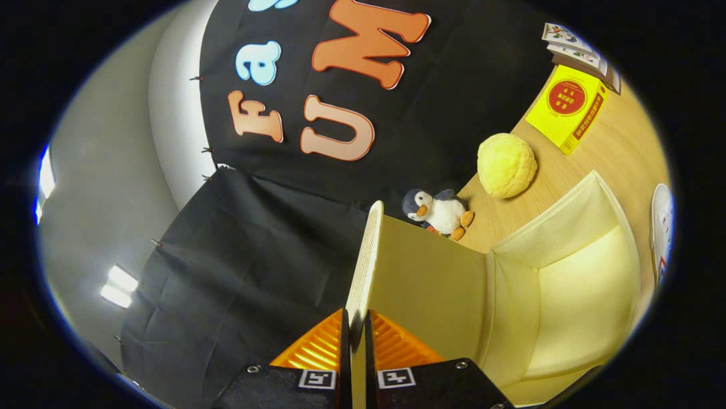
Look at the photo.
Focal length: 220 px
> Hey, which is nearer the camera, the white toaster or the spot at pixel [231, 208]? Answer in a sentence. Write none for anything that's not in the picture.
none
> please estimate depth for the spot at pixel [464, 363]
Measure in cm. Roughly is fine. Answer in a sentence.
That's 6 centimetres.
> How far off is the spot at pixel [394, 361] from the yellow round plush at [507, 166]? Measure in cm. Roughly is fine. Tell me briefly. Write none for anything that's not in the picture.
Straight line: 47 centimetres.
> Is the small penguin plush at less than 40 centimetres from the camera? Write none for anything that's not in the picture.
Nope
